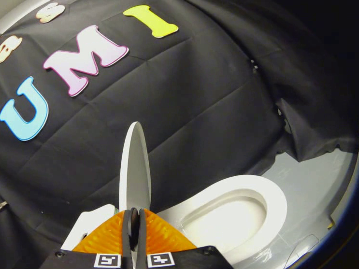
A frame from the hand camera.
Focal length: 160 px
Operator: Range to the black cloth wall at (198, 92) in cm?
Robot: It's 71.2 centimetres away.
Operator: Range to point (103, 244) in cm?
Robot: It's 6.9 centimetres away.
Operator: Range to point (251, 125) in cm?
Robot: It's 81.4 centimetres away.
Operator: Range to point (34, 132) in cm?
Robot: It's 51.0 centimetres away.
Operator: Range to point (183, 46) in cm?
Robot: It's 67.2 centimetres away.
